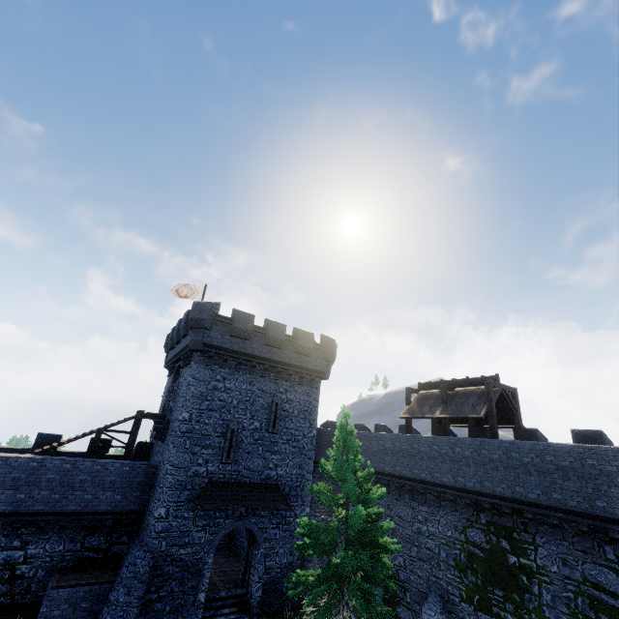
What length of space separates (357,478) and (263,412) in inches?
342

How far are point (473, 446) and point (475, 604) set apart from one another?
7225mm

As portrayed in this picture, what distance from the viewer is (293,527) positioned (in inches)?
797

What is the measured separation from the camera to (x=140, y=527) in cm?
1861

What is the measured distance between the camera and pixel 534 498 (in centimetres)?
1405

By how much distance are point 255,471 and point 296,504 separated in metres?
3.77

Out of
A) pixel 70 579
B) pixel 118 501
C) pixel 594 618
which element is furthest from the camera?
pixel 118 501

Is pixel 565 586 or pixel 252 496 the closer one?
pixel 565 586

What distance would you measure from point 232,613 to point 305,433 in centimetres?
1027

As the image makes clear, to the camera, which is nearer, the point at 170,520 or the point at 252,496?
the point at 170,520

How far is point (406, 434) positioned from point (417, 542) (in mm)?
5964

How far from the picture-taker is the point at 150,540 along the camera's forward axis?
1623cm

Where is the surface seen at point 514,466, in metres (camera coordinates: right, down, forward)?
(9.97, 7.66, 15.08)

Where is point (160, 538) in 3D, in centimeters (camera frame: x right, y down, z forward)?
(-791, 1210, 1638)

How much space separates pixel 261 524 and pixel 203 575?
3.85m

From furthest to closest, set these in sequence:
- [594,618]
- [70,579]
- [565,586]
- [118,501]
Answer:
[118,501] → [70,579] → [565,586] → [594,618]

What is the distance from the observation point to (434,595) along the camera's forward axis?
16.8 metres

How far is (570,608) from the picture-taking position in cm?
1245

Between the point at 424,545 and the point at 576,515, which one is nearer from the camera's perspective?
the point at 576,515

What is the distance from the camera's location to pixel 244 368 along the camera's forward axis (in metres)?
21.4

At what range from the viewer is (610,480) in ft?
40.0

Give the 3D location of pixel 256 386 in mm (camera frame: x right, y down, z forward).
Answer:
(-3670, 5353, 21547)

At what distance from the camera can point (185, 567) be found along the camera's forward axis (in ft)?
54.3
